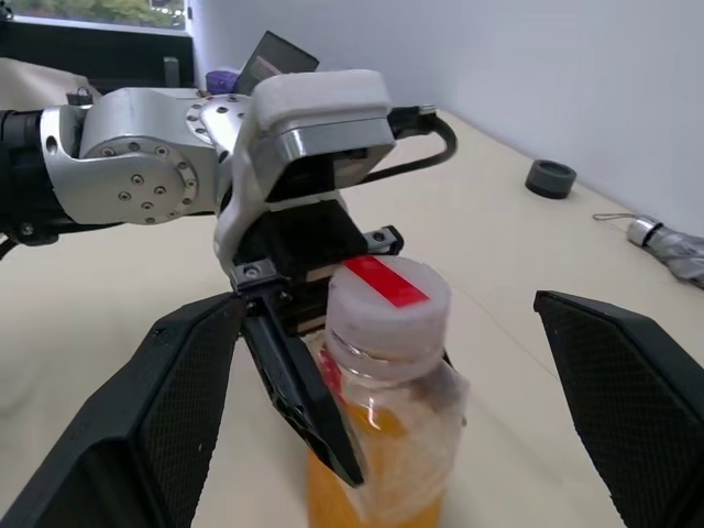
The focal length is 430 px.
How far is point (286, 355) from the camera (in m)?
0.155
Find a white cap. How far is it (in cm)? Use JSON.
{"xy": [385, 341], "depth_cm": 13.5}
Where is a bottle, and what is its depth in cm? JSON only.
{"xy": [399, 395], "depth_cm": 14.4}
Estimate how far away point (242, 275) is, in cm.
17.0
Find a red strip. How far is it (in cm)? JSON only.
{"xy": [392, 286], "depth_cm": 14.3}
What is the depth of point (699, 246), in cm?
49.6
